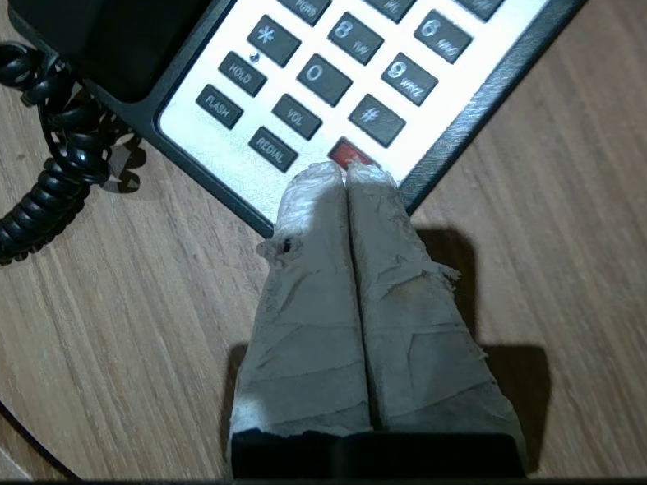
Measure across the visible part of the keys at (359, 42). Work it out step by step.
Real span ≈ 1.4 cm
Edge pixels: (336, 24), (374, 53)
Apparent span = √((374 - 336)² + (53 - 24)²) = 48 px
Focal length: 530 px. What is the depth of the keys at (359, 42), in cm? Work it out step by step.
Depth = focal length · real span / apparent span = 530 · 1.4 / 48 = 15.5 cm
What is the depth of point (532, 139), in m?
0.192
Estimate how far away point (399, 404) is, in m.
0.074
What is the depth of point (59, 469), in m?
0.208
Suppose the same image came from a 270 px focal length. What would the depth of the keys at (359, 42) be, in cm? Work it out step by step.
Depth = focal length · real span / apparent span = 270 · 1.4 / 48 = 7.9 cm
